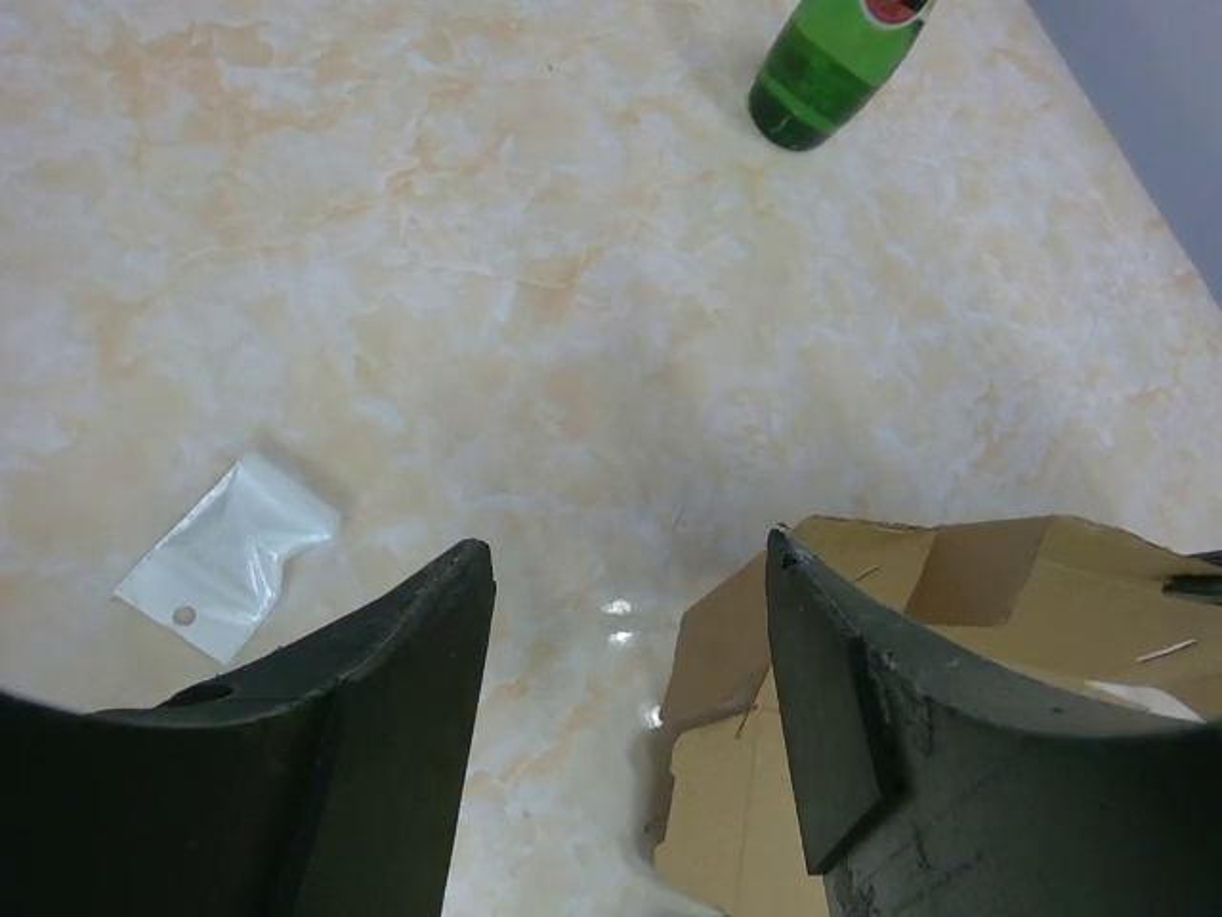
### length the small white packet @ (205,583) please
[centimetres] Number only.
7.3

### Can the hand, opened 8.6 centimeters, get around the small white packet @ (205,583)? Yes or no?
Yes

### distance the paper box @ (1054,597) and the small white packet @ (205,583)
[centimetres] Number only.
32.9

### The paper box is how far from the camera in centimetres? Number only.
27.8

